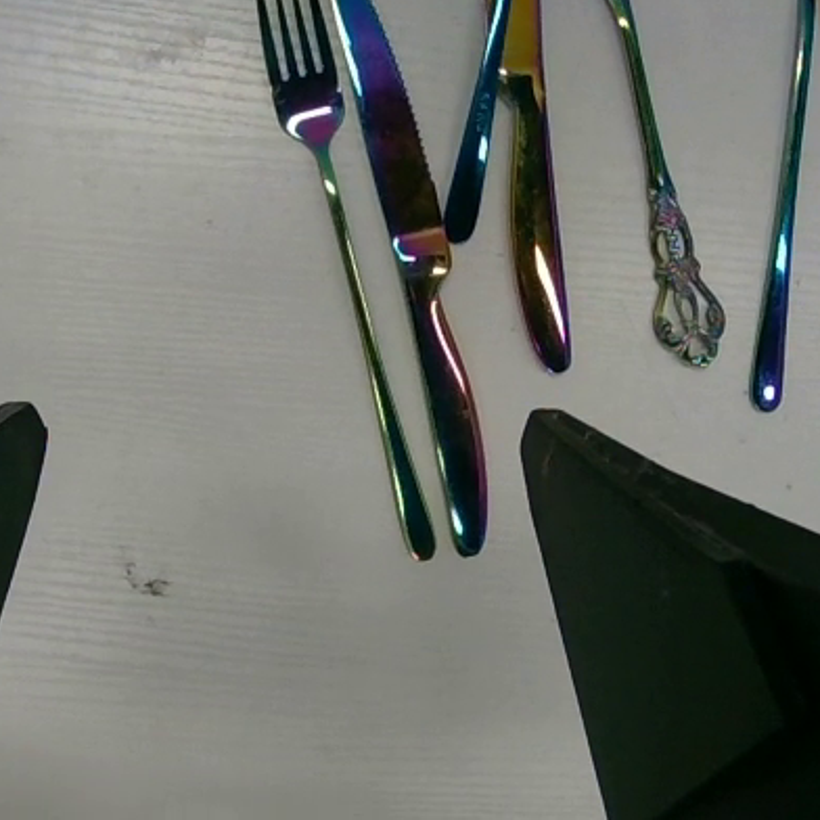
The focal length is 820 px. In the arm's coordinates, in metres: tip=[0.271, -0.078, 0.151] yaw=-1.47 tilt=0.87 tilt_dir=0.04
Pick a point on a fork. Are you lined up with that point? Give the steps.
Fork: at (308, 97)
Spot straight below the gripper: (269, 374)
Offset right in the image ≈ 0.013 m
Offset up in the image ≈ 0.095 m
Image right, in the arm's axes = (cos(yaw), sin(yaw)) = (cos(-1.47), sin(-1.47)) = (0.101, -0.995)
Image up, in the arm's axes = (-sin(yaw), cos(yaw)) = (0.995, 0.101)
Move = offset right * image right + offset up * image up = 0.013 * (0.101, -0.995) + 0.095 * (0.995, 0.101) = (0.096, -0.003) m
Goal = tip + move = (0.271, -0.078) + (0.096, -0.003) = (0.367, -0.081) m
Distance to move = sqrt(0.096^2 + (-0.003)^2) = 0.096 m
Lined up (within 0.02 m)? 0.096 >= 0.02, so no
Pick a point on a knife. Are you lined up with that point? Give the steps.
Knife: at (406, 191)
Spot straight below the gripper: (269, 374)
Offset right in the image ≈ 0.047 m
Offset up in the image ≈ 0.064 m
Image right, in the arm's axes = (cos(yaw), sin(yaw)) = (cos(-1.47), sin(-1.47)) = (0.101, -0.995)
Image up, in the arm's axes = (-sin(yaw), cos(yaw)) = (0.995, 0.101)
Move = offset right * image right + offset up * image up = 0.047 * (0.101, -0.995) + 0.064 * (0.995, 0.101) = (0.068, -0.040) m
Goal = tip + move = (0.271, -0.078) + (0.068, -0.040) = (0.339, -0.118) m
Distance to move = sqrt(0.068^2 + (-0.040)^2) = 0.079 m
Lined up (within 0.02 m)? 0.079 >= 0.02, so no
